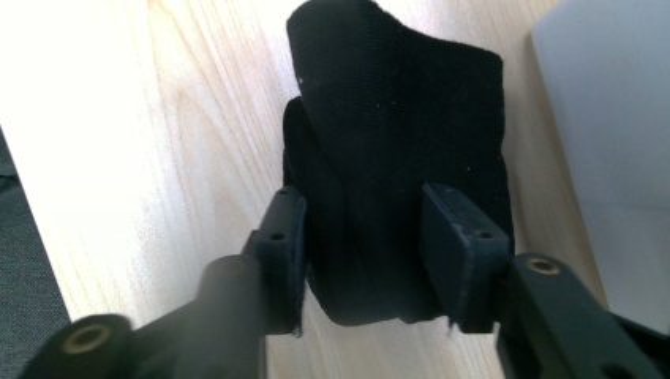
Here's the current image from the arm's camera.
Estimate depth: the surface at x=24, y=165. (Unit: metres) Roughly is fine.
0.13 m.
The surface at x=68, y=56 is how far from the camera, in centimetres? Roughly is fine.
13 cm.
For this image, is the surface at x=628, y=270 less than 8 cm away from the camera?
No.
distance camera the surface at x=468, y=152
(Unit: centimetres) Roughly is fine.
10 cm.
